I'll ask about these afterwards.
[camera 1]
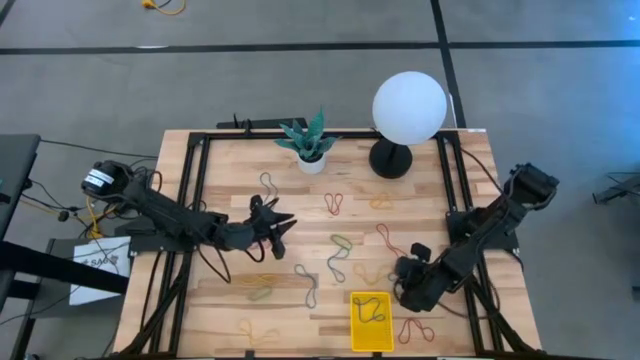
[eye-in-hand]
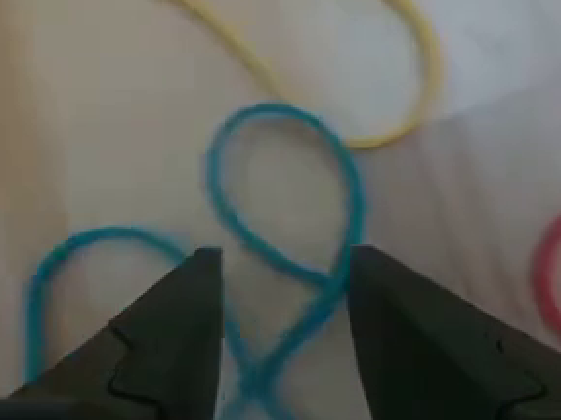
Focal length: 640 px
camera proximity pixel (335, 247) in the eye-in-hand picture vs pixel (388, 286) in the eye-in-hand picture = Pixel (388, 286) in the eye-in-hand picture
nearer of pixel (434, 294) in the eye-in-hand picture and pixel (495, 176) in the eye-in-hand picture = Pixel (434, 294) in the eye-in-hand picture
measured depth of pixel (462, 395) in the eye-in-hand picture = 70 millimeters
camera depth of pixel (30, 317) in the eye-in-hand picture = 114 millimeters
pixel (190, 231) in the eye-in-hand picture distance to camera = 115 millimeters
